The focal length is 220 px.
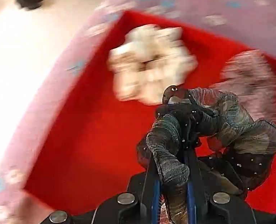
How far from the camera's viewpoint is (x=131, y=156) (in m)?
0.215

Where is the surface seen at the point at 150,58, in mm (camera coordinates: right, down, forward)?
(12, -57, 228)

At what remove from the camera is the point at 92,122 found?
0.231 metres

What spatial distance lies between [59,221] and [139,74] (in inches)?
6.83

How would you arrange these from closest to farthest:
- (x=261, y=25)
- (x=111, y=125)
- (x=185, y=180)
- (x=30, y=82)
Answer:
1. (x=185, y=180)
2. (x=111, y=125)
3. (x=261, y=25)
4. (x=30, y=82)

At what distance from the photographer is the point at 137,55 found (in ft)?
0.737

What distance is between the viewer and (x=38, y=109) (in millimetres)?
242

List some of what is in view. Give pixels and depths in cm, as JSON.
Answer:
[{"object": "plaid scrunchie", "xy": [251, 78], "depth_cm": 21.1}, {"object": "red tray", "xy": [90, 145], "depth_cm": 22.2}, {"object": "white spotted scrunchie", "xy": [150, 70], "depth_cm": 22.2}]

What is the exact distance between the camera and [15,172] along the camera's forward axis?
0.211 meters

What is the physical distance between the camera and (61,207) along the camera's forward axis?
197mm

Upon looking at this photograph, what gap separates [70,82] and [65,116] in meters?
0.055

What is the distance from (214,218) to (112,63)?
0.691ft

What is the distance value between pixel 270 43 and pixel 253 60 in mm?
95

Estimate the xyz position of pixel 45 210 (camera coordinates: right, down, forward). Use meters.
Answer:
(-0.099, 0.101, 0.199)

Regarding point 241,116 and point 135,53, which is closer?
point 241,116

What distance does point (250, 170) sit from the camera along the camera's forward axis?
0.127 m

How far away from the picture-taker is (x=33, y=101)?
0.811 ft

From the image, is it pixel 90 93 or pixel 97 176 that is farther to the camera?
pixel 90 93
